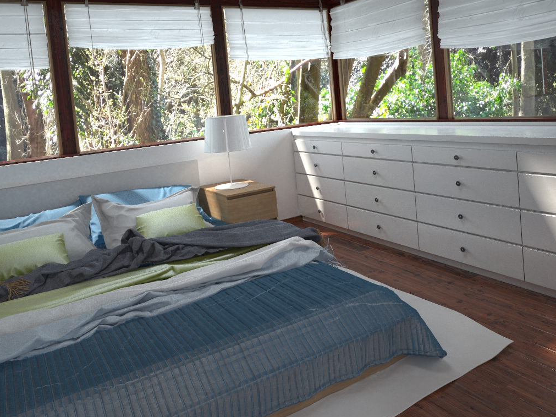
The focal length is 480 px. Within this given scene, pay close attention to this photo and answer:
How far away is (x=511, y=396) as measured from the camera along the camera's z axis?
78.3 inches

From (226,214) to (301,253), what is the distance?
1147 mm

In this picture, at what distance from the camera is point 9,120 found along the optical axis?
11.5ft

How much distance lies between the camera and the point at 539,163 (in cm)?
257

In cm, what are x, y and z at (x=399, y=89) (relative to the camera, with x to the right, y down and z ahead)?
(111, -106, 424)

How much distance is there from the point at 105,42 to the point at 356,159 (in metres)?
2.23

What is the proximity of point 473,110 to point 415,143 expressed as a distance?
72 centimetres

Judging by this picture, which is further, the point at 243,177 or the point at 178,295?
the point at 243,177

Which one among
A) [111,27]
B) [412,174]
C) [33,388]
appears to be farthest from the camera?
[111,27]

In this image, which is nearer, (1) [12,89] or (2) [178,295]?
(2) [178,295]

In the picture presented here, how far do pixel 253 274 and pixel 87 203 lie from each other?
4.96 ft

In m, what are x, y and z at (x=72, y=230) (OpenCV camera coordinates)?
(-1.33, 0.13, 3.17)

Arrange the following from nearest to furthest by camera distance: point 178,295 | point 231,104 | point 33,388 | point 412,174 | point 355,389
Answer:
point 33,388 → point 355,389 → point 178,295 → point 412,174 → point 231,104

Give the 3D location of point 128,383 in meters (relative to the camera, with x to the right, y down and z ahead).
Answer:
(-0.51, 0.58, 1.76)

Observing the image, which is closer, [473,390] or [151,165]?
[473,390]

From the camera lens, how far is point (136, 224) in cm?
329

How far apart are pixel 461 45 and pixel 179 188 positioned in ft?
8.13

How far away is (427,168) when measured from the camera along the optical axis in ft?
10.6

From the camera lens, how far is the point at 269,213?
3872 mm

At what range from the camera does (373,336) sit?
7.01 ft

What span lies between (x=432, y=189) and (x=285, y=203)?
68.4 inches

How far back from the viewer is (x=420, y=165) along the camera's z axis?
3.29 m

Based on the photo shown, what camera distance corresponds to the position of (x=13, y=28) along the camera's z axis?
3369 mm
